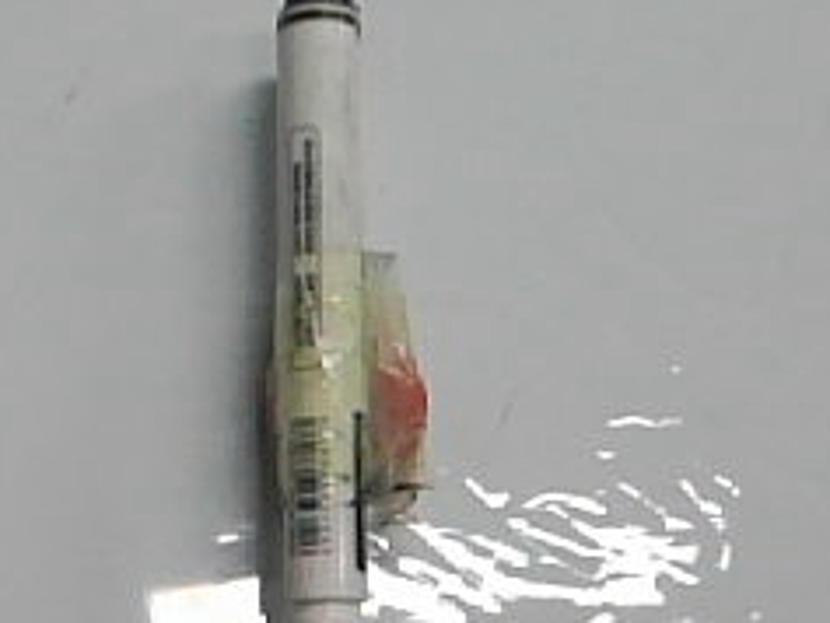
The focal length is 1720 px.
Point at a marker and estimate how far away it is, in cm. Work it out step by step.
Location: (320, 337)
Endpoints: (274, 364), (369, 364)
Size in pixels = 369 - 274 = 95 px
True size ≈ 1.7 cm
Distance from the camera = focal length × true size / size in pixels = 1720 × 1.7 / 95 = 30.8 cm
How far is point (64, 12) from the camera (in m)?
0.329
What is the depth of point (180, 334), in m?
0.321
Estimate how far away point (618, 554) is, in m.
0.323
